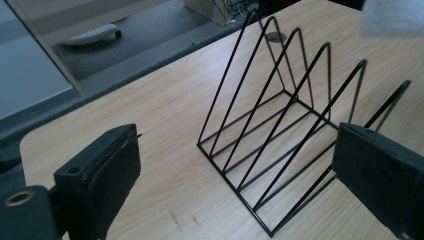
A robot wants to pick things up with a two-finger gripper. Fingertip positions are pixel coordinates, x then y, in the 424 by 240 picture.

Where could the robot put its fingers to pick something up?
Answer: [[360, 109], [394, 128]]

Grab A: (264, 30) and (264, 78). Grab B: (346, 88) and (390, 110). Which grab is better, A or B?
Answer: A

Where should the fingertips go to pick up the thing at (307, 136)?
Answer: [[259, 65], [333, 44]]

